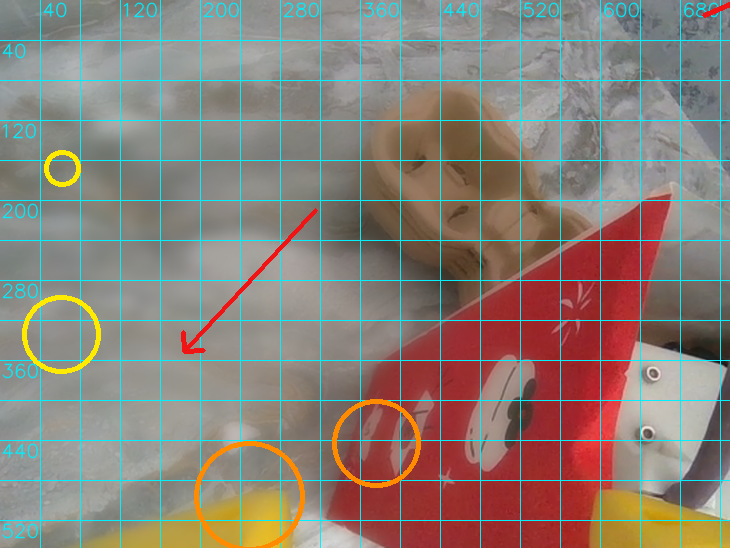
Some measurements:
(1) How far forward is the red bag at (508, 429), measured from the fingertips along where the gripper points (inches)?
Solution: around 2.2 in
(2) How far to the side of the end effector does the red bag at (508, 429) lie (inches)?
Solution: right by 0.8 in
